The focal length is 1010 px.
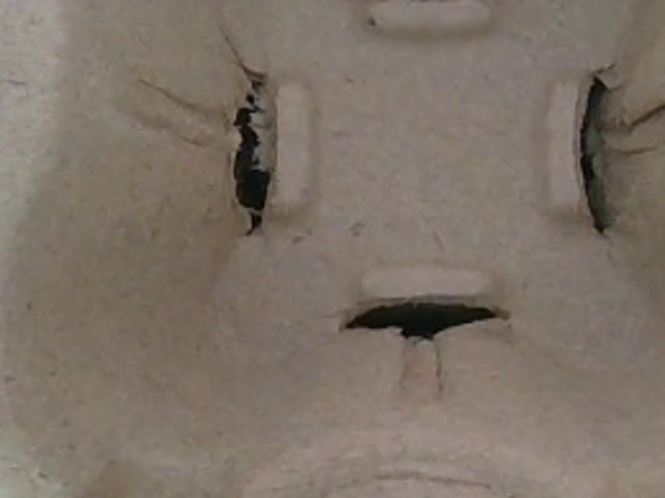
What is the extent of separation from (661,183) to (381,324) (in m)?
0.039

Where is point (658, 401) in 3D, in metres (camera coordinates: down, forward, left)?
(0.016, 0.104, -0.035)

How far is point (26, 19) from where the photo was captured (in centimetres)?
10.4

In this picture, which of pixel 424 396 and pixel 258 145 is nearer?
pixel 424 396

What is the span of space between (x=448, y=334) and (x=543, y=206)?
0.077ft

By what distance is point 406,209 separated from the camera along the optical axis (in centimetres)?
13.2

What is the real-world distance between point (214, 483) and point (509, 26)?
2.87 inches

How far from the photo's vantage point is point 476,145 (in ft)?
0.437

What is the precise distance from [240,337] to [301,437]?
0.029 meters

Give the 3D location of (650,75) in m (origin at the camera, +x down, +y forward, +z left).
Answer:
(-0.021, 0.119, -0.039)

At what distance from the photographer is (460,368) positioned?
0.110 metres

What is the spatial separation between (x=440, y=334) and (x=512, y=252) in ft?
0.056

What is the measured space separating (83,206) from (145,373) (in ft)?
0.063

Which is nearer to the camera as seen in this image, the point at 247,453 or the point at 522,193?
the point at 247,453

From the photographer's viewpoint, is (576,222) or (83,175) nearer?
(83,175)

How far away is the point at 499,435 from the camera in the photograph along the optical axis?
95mm

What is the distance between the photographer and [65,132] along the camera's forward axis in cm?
10.6

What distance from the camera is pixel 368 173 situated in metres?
0.133

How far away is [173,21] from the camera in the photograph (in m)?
0.125

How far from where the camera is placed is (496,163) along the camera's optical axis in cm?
13.3

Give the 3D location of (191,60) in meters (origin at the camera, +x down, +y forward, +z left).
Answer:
(-0.023, 0.126, 0.017)
